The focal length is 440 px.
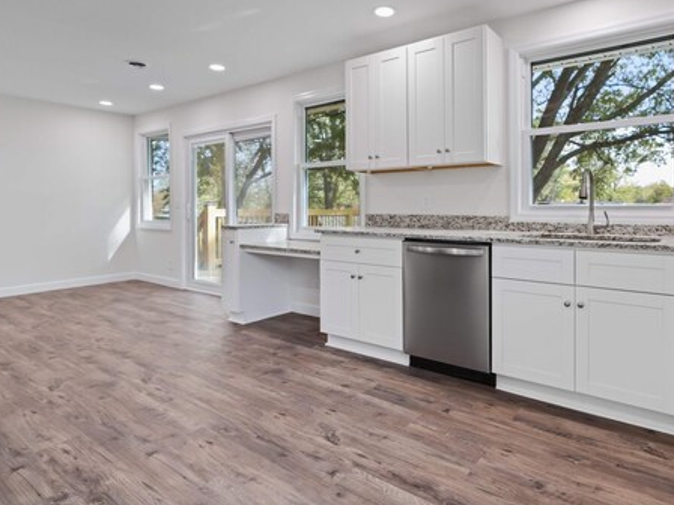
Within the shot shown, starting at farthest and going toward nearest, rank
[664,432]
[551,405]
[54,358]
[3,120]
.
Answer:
[3,120] → [54,358] → [551,405] → [664,432]

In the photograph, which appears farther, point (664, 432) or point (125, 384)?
point (125, 384)

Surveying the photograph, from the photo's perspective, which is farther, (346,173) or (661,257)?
(346,173)

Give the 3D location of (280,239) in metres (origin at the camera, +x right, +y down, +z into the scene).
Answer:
(-0.56, -0.14, 4.66)

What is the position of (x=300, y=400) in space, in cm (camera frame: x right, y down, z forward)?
(-20, 85, 261)

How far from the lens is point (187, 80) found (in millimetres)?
4917

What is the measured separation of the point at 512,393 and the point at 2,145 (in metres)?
6.35

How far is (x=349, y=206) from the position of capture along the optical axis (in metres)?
4.27

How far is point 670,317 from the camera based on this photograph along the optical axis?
1901 millimetres

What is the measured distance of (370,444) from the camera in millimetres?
2098

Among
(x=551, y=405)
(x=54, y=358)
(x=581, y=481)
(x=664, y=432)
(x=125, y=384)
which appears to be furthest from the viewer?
(x=54, y=358)

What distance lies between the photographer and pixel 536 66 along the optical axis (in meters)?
2.94

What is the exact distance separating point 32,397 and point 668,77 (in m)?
4.27

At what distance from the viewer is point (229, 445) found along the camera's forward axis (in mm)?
2169

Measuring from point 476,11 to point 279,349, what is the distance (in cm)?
291

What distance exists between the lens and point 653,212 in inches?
96.4

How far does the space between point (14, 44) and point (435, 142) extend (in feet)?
12.0

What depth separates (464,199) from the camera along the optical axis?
10.8ft

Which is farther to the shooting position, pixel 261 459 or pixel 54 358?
pixel 54 358

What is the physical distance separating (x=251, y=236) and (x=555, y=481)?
10.9ft

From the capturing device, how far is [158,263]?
6.62 meters

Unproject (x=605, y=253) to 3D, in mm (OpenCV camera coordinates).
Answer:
(1368, 5, 2067)

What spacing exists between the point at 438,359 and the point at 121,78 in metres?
4.45
